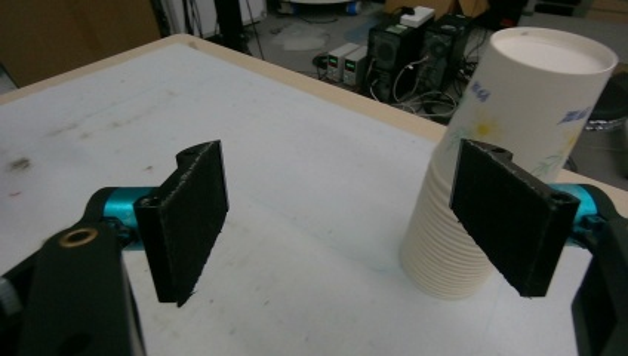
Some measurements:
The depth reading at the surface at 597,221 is 2.9 inches.
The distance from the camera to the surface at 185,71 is 21.7 inches.
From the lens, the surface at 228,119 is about 17.6 inches away.
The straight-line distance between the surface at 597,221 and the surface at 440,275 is 7.2 inches.
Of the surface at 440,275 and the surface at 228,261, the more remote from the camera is the surface at 228,261.
